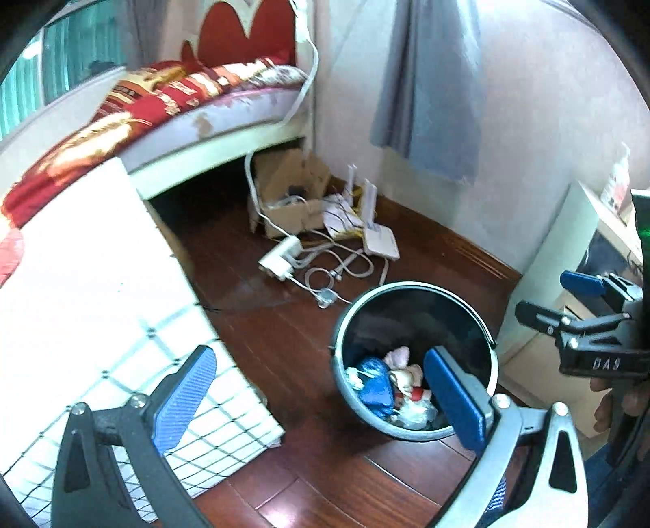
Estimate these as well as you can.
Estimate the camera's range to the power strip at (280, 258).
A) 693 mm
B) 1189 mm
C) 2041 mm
A
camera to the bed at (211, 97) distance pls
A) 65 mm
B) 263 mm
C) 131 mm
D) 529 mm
D
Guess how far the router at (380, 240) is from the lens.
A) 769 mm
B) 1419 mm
A
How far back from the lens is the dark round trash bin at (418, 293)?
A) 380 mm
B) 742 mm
A
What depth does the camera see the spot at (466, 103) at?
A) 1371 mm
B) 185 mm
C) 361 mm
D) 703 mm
C
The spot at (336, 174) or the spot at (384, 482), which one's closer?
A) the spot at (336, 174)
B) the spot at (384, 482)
B
